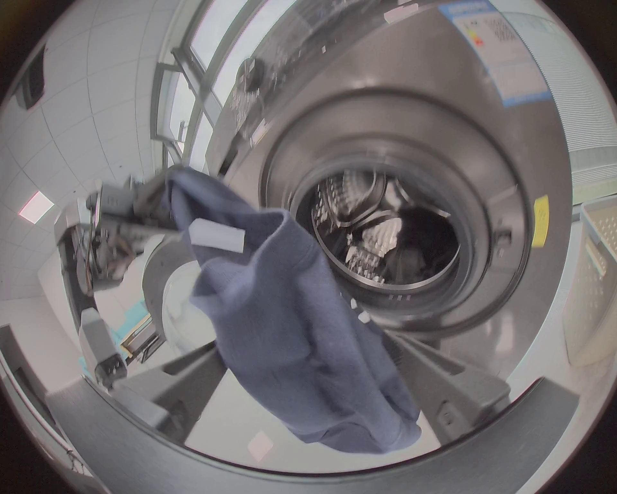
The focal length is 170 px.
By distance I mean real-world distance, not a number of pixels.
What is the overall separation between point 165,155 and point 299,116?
3910 mm

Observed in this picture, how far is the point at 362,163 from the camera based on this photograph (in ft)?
0.580

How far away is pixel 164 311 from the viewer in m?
0.327

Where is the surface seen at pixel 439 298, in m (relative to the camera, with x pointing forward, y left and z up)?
(0.217, -0.208, -0.083)

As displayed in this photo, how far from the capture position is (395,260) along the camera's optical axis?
0.368 meters

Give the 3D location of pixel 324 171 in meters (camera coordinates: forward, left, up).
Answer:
(0.212, -0.022, 0.101)

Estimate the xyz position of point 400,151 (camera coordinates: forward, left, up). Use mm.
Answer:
(149, -98, 101)

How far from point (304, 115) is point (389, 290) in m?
0.370

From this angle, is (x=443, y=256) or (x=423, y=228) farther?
(x=423, y=228)

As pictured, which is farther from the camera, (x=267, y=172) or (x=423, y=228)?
(x=423, y=228)

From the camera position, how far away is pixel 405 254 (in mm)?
363

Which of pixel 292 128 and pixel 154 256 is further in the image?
pixel 154 256

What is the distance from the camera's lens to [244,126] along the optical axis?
0.227m

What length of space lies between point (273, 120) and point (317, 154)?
0.081m

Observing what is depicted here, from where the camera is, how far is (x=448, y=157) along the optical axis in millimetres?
123

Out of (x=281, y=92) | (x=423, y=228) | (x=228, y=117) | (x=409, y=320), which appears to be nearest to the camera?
(x=281, y=92)

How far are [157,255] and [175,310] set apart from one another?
14.4cm

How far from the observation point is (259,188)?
0.311m

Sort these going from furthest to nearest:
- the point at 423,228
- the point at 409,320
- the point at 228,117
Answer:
1. the point at 423,228
2. the point at 409,320
3. the point at 228,117

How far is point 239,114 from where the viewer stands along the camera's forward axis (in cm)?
21.7

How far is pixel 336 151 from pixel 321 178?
1.67 inches

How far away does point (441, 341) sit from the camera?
0.808ft
